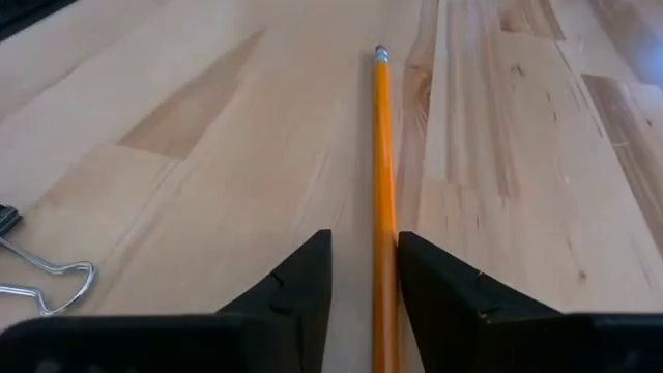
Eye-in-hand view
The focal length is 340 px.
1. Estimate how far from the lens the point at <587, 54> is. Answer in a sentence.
I'd say 8.6 in.
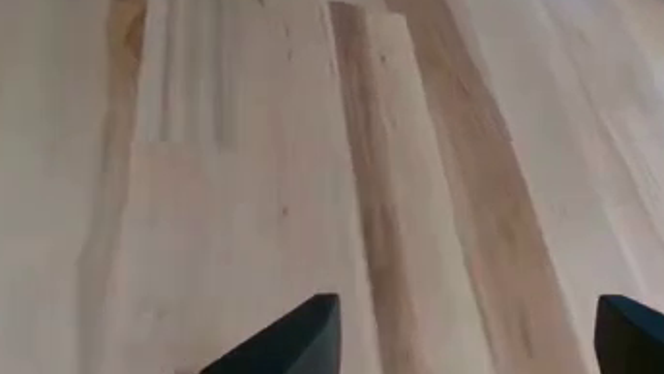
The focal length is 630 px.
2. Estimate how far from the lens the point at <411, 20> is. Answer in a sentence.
I'd say 13.9 in.
